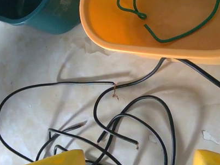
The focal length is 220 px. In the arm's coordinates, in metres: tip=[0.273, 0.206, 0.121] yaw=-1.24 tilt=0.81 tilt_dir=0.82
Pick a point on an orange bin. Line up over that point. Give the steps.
Orange bin: at (94, 17)
Spot straight below the gripper: (193, 146)
Gap right in the image ≈ -0.068 m
Gap up in the image ≈ 0.113 m
Image right, in the arm's axes = (cos(yaw), sin(yaw)) = (cos(-1.24), sin(-1.24)) = (0.325, -0.946)
Image up, in the arm's axes = (-sin(yaw), cos(yaw)) = (0.946, 0.325)
Move = gap right · image right + gap up · image up = -0.068 · (0.325, -0.946) + 0.113 · (0.946, 0.325) = (0.085, 0.101) m
Target = tip + move = (0.273, 0.206) + (0.085, 0.101) = (0.358, 0.307) m
Distance to move = √(0.085² + 0.101²) = 0.132 m
Lined up already (within 0.02 m)? 0.132 ≥ 0.02, so no
